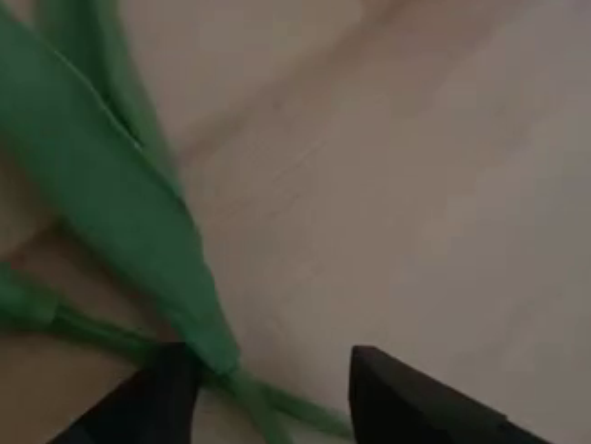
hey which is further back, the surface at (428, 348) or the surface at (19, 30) The surface at (428, 348), by depth.
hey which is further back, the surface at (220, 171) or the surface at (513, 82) The surface at (513, 82), by depth.
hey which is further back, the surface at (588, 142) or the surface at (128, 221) The surface at (588, 142), by depth.
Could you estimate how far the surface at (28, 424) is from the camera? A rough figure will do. 0.09 m, roughly.
